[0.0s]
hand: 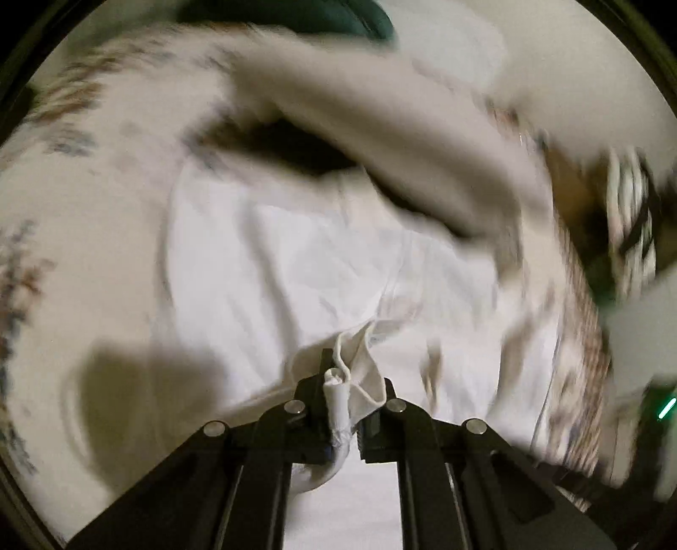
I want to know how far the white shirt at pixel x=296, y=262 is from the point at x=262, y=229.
3 cm

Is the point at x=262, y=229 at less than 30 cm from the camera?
yes

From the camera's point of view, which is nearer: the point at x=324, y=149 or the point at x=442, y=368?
the point at x=442, y=368

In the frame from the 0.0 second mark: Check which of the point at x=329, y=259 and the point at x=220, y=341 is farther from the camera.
the point at x=329, y=259

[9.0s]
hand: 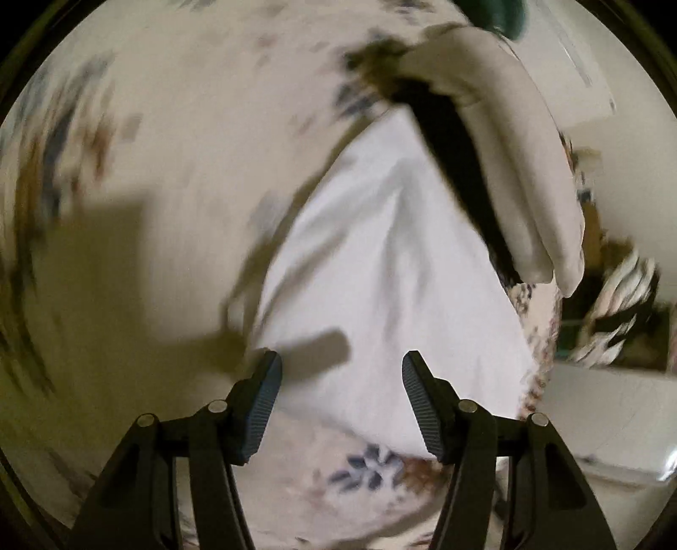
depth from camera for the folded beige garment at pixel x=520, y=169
19 cm

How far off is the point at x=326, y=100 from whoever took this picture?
17 cm

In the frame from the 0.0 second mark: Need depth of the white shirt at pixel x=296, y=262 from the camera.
17 cm

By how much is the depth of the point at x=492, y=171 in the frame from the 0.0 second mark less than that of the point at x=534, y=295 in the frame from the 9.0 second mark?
15 cm

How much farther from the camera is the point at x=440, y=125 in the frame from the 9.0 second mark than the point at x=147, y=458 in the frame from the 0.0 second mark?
11 cm

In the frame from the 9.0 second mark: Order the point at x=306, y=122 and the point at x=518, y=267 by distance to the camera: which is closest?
the point at x=306, y=122

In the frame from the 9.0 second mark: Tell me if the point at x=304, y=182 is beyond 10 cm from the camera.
yes

